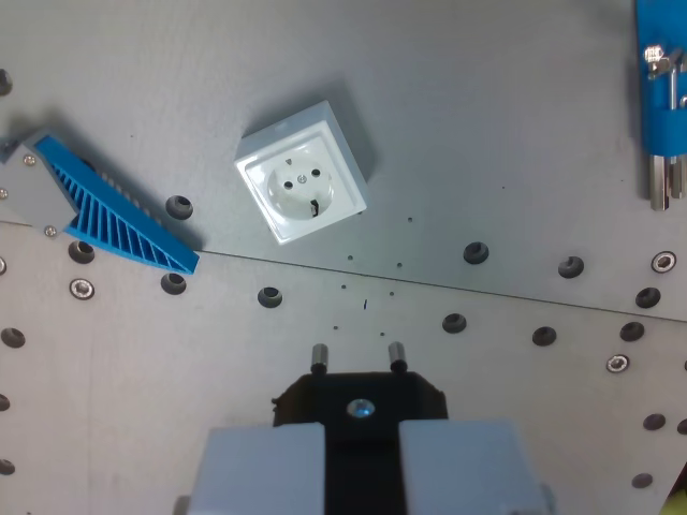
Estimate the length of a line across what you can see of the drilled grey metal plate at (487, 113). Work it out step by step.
Actual span ≈ 36.1 cm
Edges: (88, 159), (640, 159)
Span in the image = 640 - 88 = 552 px
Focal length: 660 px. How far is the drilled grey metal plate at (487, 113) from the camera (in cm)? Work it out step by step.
Distance = focal length × actual span / span in the image = 660 × 36.1 / 552 = 43.2 cm
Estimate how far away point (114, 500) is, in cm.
57.5
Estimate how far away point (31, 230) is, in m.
0.46
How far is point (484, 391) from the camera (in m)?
0.52
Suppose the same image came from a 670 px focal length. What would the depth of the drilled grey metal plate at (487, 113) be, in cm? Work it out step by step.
Distance = focal length × actual span / span in the image = 670 × 36.1 / 552 = 43.8 cm
